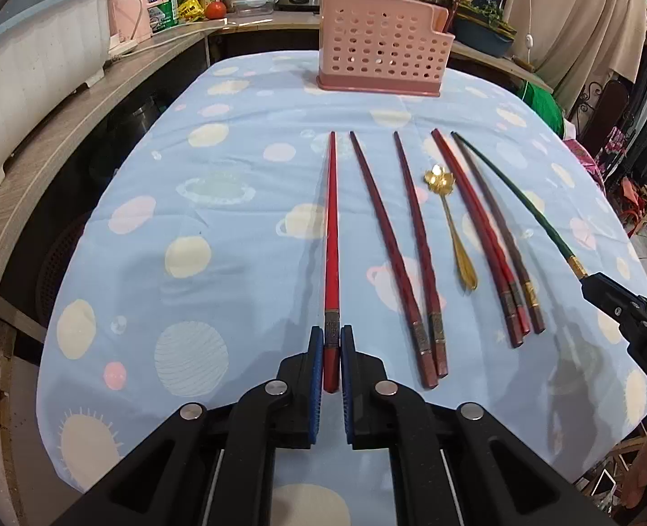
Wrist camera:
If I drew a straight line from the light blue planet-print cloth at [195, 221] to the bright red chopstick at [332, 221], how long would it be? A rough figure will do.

0.10m

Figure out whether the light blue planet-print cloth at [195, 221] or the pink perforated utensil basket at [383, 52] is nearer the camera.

the light blue planet-print cloth

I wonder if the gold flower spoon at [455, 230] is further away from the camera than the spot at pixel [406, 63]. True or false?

false

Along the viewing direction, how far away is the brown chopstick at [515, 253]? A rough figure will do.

0.19m

